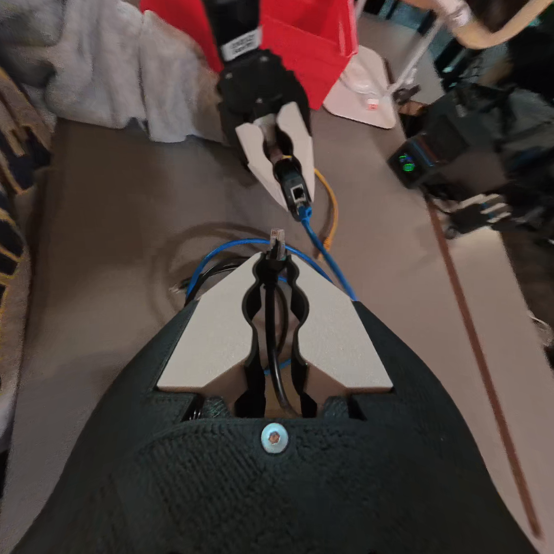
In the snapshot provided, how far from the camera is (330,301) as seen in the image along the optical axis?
0.095 meters

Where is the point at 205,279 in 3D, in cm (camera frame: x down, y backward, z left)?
(0.3, -27.6, 8.5)

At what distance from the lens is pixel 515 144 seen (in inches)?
74.17

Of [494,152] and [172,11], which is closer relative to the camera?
[172,11]

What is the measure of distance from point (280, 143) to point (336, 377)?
0.261 m

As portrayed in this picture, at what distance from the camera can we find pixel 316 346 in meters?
0.076

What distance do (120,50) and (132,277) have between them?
249 mm

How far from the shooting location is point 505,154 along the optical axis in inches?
73.25

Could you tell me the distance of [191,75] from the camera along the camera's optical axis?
10.98 inches

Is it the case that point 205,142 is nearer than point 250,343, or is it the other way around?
point 250,343

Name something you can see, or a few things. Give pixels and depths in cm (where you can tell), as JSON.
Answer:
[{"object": "red bin", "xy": [305, 45], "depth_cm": 32.2}, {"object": "switch", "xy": [295, 187], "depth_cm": 23.1}, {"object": "plugged blue cord", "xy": [305, 214]}]

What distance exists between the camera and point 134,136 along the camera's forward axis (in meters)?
0.310

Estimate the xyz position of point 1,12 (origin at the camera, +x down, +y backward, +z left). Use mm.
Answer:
(-236, -208, 247)

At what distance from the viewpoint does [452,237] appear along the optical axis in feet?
1.425

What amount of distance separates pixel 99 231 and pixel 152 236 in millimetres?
54

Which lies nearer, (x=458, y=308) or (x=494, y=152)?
(x=458, y=308)

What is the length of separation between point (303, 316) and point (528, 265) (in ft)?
7.722

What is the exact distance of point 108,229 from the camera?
0.269m
